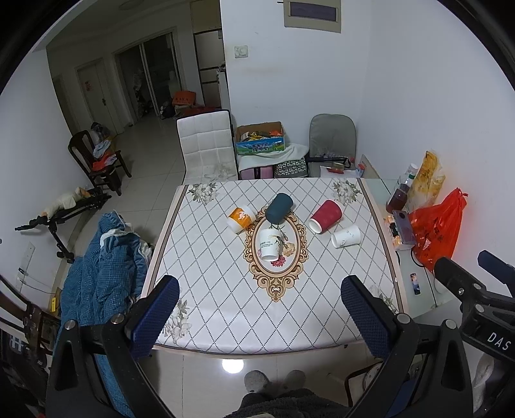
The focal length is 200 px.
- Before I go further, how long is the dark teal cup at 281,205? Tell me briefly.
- The real-world length of the dark teal cup at 281,205 comes to approximately 4.8 inches.
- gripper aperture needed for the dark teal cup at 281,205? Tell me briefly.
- Side to side, the width of the dark teal cup at 281,205 is about 2.7 inches.
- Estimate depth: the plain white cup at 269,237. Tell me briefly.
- The camera is separated from the plain white cup at 269,237 by 24.2 inches.
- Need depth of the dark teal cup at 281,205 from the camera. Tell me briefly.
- The range from the camera to the dark teal cup at 281,205 is 27.6 inches.
